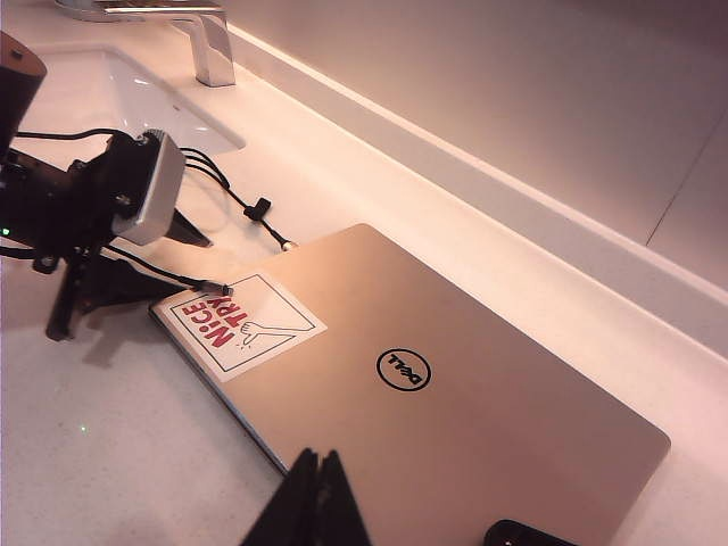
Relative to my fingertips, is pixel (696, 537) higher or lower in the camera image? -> In the camera image, pixel (696, 537) appears lower than the fingertips.
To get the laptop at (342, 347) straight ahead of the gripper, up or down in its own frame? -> Move the gripper down.
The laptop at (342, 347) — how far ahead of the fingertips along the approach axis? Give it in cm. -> 23.8 cm or so.
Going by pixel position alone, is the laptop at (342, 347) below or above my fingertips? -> In the picture, the laptop at (342, 347) is above the fingertips.
